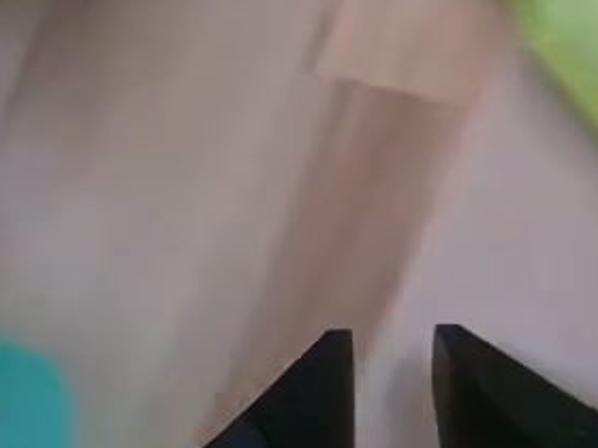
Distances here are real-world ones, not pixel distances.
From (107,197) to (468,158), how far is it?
0.289 feet

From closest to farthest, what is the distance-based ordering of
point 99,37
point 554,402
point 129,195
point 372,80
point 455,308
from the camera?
point 554,402, point 455,308, point 372,80, point 129,195, point 99,37

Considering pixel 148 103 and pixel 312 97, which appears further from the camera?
pixel 148 103

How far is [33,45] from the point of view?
199mm

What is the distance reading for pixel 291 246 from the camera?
14.1 centimetres

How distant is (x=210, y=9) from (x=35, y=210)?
0.222 ft

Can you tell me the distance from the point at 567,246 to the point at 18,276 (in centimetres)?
13.1

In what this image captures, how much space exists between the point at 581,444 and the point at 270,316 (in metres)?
0.081

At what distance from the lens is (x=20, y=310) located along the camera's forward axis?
0.173 meters

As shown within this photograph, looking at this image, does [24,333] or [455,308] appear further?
[24,333]

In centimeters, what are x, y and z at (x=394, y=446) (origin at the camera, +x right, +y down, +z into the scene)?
(1.7, 3.9, 12.0)

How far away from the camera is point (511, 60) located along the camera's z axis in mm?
130

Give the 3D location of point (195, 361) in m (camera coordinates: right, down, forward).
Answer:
(-0.021, 0.029, 0.145)

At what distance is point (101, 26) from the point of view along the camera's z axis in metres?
0.187

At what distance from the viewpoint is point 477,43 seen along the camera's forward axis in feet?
0.439

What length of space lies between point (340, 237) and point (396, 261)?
13 mm

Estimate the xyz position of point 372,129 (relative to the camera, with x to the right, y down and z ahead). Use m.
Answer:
(0.015, -0.019, 0.140)

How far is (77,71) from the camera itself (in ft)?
0.613

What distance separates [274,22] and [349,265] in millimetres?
62

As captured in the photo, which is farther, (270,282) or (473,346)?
(270,282)

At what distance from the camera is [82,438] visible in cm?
15.3

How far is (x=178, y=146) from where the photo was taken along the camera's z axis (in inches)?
6.41

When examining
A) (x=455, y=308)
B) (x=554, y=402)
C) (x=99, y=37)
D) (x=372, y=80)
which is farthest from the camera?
(x=99, y=37)
